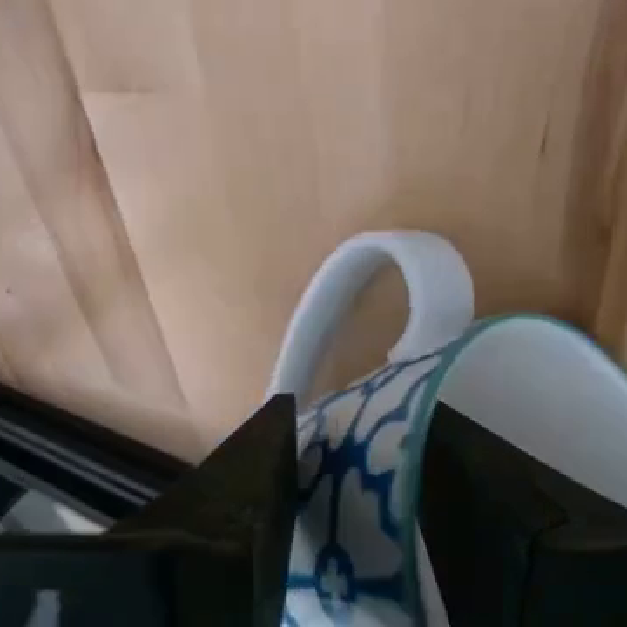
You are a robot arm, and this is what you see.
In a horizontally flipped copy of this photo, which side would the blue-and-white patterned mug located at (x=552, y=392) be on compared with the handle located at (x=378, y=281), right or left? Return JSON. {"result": "left"}
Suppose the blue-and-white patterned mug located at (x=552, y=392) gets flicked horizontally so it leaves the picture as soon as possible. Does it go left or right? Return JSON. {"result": "right"}
